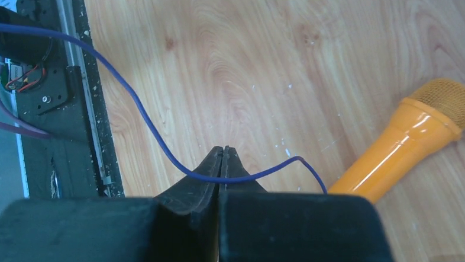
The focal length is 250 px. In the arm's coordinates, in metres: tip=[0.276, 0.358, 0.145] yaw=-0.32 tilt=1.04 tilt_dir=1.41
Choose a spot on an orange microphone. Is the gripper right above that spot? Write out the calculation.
Orange microphone: at (435, 114)
Spot straight below the gripper: (259, 155)
Gap right in the picture ≈ 0.143 m
Gap up in the picture ≈ 0.030 m
Picture right, in the arm's axes = (cos(yaw), sin(yaw)) = (cos(-0.32), sin(-0.32)) = (0.949, -0.315)
Picture up, in the arm's axes = (-sin(yaw), cos(yaw)) = (0.315, 0.949)
Move = gap right × picture right + gap up × picture up = 0.143 × (0.949, -0.315) + 0.030 × (0.315, 0.949) = (0.145, -0.017) m
Target = tip + move = (0.276, 0.358) + (0.145, -0.017) = (0.421, 0.341) m
Distance to move = √(0.145² + (-0.017)²) = 0.146 m
Lined up (within 0.02 m)? 0.146 ≥ 0.02, so no
